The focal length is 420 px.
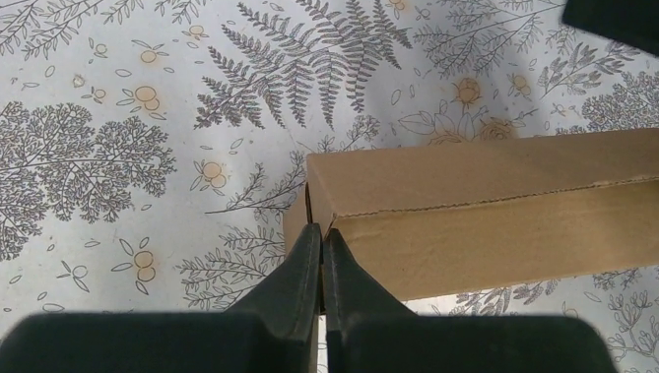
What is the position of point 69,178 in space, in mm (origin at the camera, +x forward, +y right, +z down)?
(228, -141, -4)

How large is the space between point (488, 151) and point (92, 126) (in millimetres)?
209

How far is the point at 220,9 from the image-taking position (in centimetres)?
26.9

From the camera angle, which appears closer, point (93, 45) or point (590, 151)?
point (590, 151)

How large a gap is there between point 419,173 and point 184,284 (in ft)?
0.482

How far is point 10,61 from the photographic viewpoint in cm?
23.5

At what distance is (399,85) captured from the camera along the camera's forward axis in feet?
0.938

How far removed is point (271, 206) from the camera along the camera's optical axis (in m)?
0.249

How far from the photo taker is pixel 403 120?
281 mm

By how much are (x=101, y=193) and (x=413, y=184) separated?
0.575ft

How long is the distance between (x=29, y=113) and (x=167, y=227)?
99mm

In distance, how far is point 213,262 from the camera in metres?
0.235

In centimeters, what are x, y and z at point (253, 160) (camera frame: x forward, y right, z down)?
(25.3, -4.5, -1.5)

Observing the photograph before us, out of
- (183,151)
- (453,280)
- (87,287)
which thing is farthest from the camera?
(183,151)

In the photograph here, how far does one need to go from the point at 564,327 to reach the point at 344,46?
271mm

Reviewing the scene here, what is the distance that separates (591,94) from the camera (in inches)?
12.63

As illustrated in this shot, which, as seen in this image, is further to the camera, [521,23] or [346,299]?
[521,23]

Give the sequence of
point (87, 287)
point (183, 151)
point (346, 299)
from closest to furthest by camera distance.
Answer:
point (346, 299)
point (87, 287)
point (183, 151)

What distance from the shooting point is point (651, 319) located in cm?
28.9

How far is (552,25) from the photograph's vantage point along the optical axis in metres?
0.328

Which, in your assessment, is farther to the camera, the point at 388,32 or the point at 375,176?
the point at 388,32

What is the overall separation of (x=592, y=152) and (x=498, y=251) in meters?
0.057

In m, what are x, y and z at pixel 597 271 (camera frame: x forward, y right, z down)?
(0.179, 0.115, 0.036)
